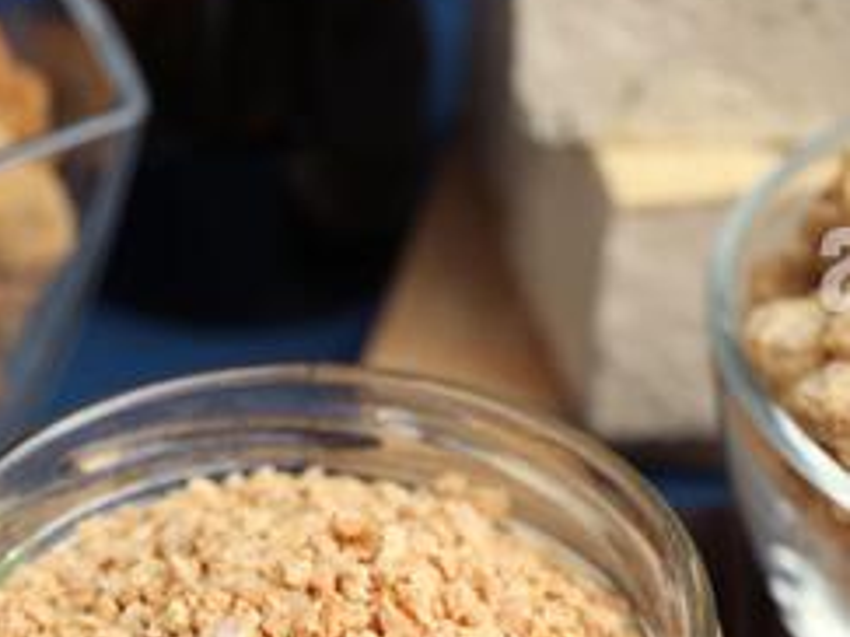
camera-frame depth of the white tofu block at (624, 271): 502 millimetres
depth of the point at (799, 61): 508 millimetres
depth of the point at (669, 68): 506 millimetres
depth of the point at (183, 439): 425 millimetres
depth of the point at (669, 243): 500 millimetres
